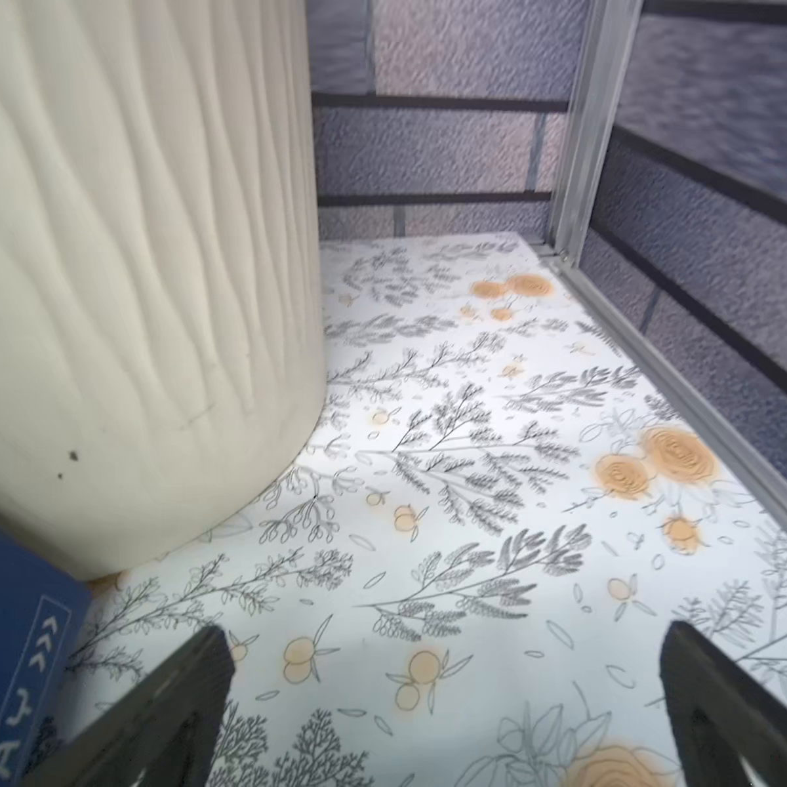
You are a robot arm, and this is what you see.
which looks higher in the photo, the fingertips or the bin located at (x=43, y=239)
the bin located at (x=43, y=239)
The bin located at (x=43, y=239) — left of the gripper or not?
yes
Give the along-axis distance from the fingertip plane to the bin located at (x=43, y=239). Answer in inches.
2.0
